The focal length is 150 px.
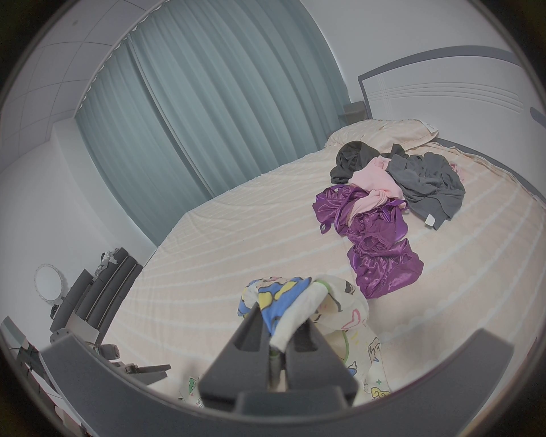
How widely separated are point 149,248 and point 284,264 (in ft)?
8.853

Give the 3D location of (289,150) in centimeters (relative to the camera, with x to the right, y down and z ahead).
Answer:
(16.5, -66.9, 135.4)

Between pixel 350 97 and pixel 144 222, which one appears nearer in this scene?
pixel 350 97

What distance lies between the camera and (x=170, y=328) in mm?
332

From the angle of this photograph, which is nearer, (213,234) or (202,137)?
(213,234)

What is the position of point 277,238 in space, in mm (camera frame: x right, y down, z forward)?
(15, 62, 468)

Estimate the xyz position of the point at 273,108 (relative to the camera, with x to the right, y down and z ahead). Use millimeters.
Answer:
(9, -993, 1144)

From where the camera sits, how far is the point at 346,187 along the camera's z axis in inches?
15.78

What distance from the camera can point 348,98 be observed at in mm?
1113

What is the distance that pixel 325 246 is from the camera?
0.358 m

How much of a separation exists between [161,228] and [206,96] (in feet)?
6.181

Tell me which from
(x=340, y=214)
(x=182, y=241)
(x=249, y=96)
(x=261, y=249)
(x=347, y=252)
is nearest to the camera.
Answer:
(x=347, y=252)

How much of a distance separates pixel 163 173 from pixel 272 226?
1.674 meters

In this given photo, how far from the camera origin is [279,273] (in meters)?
0.353

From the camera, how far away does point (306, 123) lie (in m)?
1.225

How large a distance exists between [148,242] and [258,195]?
2.401 m

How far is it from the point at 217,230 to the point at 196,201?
3.831 ft

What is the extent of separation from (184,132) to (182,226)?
3.141ft

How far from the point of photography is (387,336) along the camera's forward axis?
0.152 meters

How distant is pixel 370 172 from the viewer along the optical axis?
36.5 cm

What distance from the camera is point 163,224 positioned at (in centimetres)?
187.1

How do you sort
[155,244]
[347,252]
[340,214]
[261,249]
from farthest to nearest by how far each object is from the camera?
1. [155,244]
2. [261,249]
3. [340,214]
4. [347,252]
